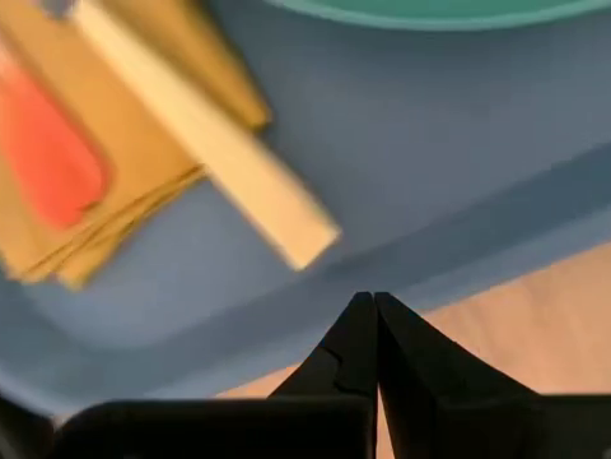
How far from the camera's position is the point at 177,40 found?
130 mm

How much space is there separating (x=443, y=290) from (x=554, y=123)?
6.2 centimetres

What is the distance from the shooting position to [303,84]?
0.443 ft

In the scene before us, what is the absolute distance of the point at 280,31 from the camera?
13.3cm

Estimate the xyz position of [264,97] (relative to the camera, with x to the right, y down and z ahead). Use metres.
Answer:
(-0.014, -0.044, 0.138)

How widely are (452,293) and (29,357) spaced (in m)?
0.157

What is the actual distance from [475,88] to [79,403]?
0.175 m

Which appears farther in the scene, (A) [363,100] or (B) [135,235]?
(B) [135,235]

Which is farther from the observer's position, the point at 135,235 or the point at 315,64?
the point at 135,235

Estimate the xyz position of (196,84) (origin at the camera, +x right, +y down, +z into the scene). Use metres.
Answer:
(-0.034, -0.046, 0.133)

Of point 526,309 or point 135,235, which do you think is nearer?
point 526,309

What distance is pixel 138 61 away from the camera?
130mm

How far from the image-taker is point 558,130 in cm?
12.3

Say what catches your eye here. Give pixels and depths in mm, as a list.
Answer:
- napkin (150, 167): 142 mm
- cream handle (214, 128): 129 mm
- orange handle (41, 142): 145 mm

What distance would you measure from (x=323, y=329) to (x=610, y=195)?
0.090 metres

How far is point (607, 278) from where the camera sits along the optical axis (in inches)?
5.12

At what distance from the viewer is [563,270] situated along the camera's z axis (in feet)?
0.435

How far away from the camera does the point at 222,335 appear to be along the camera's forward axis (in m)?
0.152
